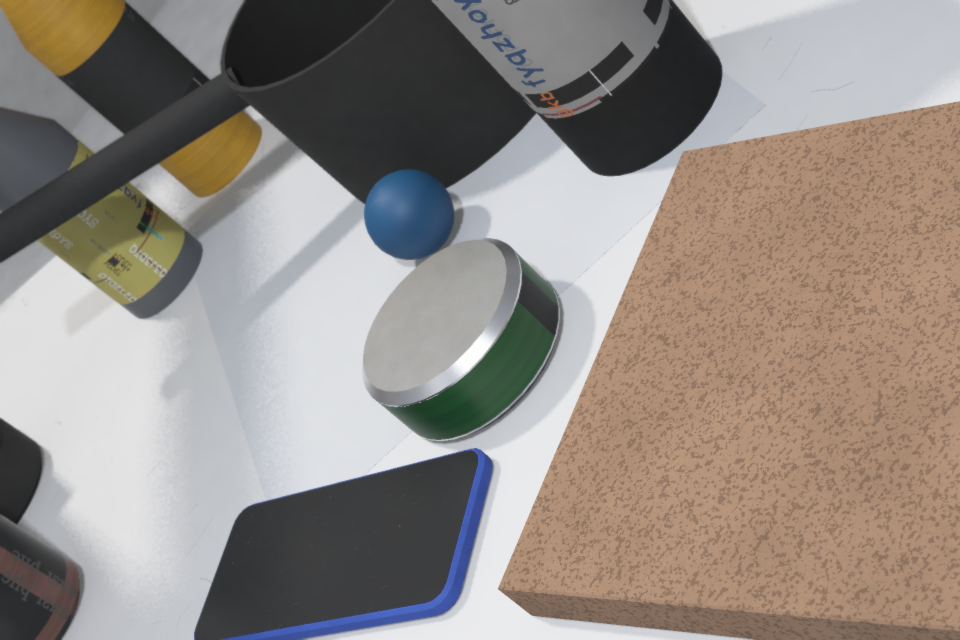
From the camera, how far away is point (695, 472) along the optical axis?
50.8 cm

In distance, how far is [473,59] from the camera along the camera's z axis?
0.733 metres

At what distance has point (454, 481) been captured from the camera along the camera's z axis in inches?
24.03

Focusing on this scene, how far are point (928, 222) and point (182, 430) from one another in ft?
1.403

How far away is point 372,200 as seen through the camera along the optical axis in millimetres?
722

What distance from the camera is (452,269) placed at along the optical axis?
0.653 m

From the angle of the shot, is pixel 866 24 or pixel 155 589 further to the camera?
pixel 155 589

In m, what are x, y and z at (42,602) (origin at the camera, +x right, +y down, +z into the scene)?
(-0.209, 0.135, 0.739)

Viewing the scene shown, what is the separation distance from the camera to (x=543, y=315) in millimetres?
628

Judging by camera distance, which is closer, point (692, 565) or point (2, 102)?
point (692, 565)

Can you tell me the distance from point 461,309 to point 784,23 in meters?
0.190

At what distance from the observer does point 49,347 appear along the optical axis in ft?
3.208

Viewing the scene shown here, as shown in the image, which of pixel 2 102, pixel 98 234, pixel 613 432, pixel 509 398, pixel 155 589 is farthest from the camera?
pixel 2 102

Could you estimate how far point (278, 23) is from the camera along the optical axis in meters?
0.848

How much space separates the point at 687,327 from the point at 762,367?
0.145 ft

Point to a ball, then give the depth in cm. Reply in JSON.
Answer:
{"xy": [409, 214], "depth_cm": 71.3}

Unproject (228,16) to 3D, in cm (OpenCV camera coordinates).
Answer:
(-57.5, -69.4, 354.2)

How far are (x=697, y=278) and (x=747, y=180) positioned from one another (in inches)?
1.79
